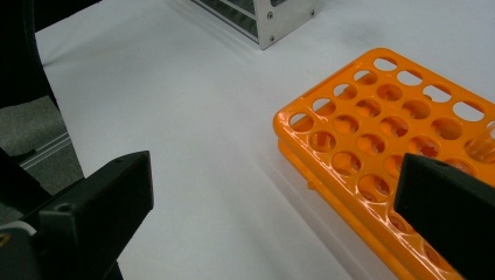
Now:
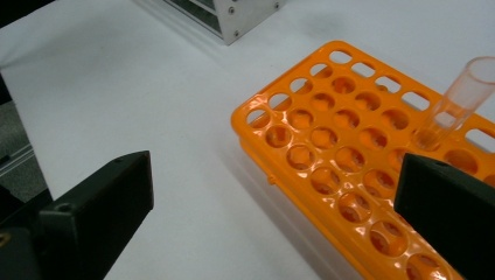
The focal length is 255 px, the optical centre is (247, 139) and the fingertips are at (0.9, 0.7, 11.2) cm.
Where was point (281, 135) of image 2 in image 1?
[322, 141]
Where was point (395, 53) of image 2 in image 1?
[437, 63]
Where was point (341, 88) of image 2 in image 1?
[386, 95]
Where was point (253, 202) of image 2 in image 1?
[290, 206]
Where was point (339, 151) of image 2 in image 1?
[386, 158]
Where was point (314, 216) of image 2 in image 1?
[360, 223]
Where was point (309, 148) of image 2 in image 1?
[354, 155]
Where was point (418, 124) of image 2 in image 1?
[472, 135]
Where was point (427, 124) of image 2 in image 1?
[482, 136]
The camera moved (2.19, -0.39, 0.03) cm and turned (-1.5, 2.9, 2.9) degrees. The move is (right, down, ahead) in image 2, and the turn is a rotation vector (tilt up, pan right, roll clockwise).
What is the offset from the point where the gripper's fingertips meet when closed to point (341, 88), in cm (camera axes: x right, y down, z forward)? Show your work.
Same point in image 1: (386, 95)
Lens distortion: small
Corrected for the turn = (386, 95) rotated by (1.5, -2.9, -2.9) degrees = (368, 83)
Shift in x = 368 - 341 = 27 px
Pixels from centre = 368 - 247 = 121 px
Depth = (focal length * move right - pixels from centre * move ahead) / shift = (255 * 2.19 - 121 * 0.03) / 27 = (558.45 - 3.63) / 27 = 554.82 / 27 = 20.5 cm
Right of the camera = (x - centre x) * depth / focal length = (341 - 247) * 20.5 / 255 = 7.6 cm
Down from the camera = (y - centre y) * depth / focal length = (88 - 139) * 20.5 / 255 = -4.1 cm
From the fingertips = (right, down, depth) - fingertips = (7.6, -4.1, 20.5) - (0.9, 0.7, 11.2) = (6.7, -4.8, 9.3) cm
If I closed now, would that point be between the fingertips? no
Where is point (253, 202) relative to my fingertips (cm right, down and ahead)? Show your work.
Same point in image 1: (290, 206)
Lens distortion: small
Corrected for the turn = (290, 206) rotated by (1.5, -2.9, -2.9) degrees = (280, 197)
Shift in x = 280 - 253 = 27 px
Pixels from centre = 280 - 247 = 33 px
Depth = (focal length * move right - pixels from centre * move ahead) / shift = (255 * 2.19 - 33 * 0.03) / 27 = (558.45 - 0.99) / 27 = 557.46 / 27 = 20.6 cm
Right of the camera = (x - centre x) * depth / focal length = (253 - 247) * 20.6 / 255 = 0.5 cm
Down from the camera = (y - centre y) * depth / focal length = (202 - 139) * 20.6 / 255 = 5.1 cm
From the fingertips = (right, down, depth) - fingertips = (0.5, 5.1, 20.6) - (0.9, 0.7, 11.2) = (-0.4, 4.4, 9.4) cm
If I closed now, would that point be between the fingertips? no
